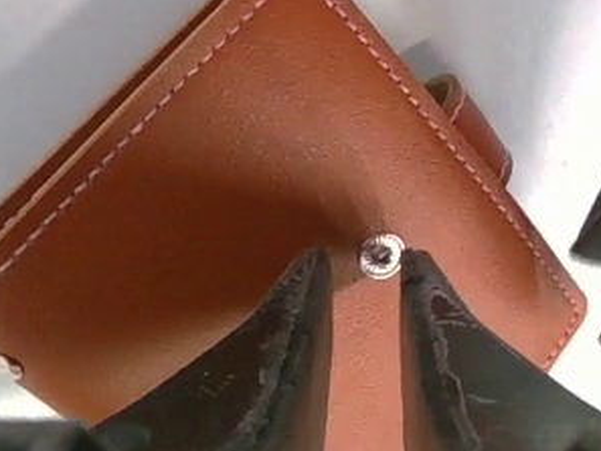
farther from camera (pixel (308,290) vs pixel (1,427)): Pixel (308,290)
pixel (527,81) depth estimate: 18.3cm
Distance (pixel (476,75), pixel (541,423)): 11.4cm
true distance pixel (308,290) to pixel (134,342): 3.8cm
